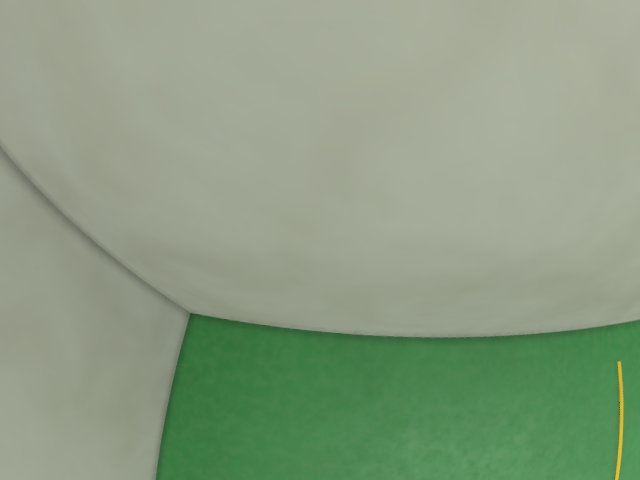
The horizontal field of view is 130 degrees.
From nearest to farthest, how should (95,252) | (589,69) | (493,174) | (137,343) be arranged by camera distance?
(589,69), (493,174), (95,252), (137,343)

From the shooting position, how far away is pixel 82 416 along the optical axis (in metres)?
0.548

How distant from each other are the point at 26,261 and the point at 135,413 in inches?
28.14

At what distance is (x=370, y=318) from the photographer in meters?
0.873

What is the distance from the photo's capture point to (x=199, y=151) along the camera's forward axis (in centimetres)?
35.1

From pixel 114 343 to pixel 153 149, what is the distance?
0.797 meters

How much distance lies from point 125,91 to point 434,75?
361 mm

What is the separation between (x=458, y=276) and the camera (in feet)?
1.829

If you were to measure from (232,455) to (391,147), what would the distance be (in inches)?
47.00

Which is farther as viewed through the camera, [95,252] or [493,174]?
[95,252]

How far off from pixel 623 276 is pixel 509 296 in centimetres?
39.3

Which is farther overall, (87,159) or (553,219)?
(87,159)

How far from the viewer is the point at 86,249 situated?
26.19 inches

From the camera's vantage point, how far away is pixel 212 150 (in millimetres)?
348

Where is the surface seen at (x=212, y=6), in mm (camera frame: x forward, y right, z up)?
(183, -99, 215)

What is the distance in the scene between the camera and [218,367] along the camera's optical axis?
1073 millimetres

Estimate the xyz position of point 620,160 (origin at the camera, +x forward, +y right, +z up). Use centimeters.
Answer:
(21.9, 42.0, 11.1)

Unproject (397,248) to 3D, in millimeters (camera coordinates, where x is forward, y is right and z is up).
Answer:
(495, 140, -15)

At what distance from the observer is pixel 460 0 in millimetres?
153

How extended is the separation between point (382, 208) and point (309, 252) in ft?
0.643

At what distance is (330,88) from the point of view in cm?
25.6

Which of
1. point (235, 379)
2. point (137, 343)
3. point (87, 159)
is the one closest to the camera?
point (87, 159)

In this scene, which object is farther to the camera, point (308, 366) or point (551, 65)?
point (308, 366)
